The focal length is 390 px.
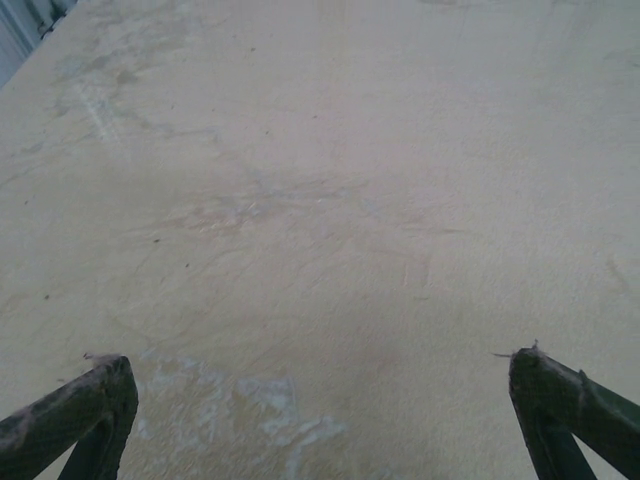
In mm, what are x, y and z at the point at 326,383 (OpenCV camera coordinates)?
(4, 55, 147)

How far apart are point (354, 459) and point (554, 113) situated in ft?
0.747

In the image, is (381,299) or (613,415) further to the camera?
(381,299)

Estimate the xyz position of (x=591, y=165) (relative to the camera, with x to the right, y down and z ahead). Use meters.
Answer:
(0.149, -0.039, 0.209)

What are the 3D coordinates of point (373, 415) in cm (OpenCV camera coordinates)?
(2.1, 6.4, 14.0)

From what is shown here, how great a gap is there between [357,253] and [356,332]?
0.128 ft

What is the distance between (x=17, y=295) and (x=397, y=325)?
6.72 inches

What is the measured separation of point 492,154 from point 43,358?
0.784ft

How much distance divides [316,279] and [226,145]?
4.22 inches

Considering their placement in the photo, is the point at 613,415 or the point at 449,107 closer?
the point at 613,415

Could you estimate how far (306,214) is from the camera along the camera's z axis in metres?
0.197

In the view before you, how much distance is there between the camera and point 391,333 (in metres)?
0.158

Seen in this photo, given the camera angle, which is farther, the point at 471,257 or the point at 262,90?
the point at 262,90

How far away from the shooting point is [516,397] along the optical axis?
0.091 metres

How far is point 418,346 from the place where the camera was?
0.506ft

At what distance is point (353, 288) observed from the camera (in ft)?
0.561

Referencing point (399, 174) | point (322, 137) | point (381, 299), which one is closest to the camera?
point (381, 299)

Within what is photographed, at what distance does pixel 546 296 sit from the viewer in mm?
164

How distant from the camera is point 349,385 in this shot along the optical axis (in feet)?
0.481

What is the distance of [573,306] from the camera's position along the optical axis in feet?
0.529

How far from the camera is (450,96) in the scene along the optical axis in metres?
0.252

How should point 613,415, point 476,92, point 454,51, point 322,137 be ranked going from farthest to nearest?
point 454,51
point 476,92
point 322,137
point 613,415

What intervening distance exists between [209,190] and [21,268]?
9.6 centimetres
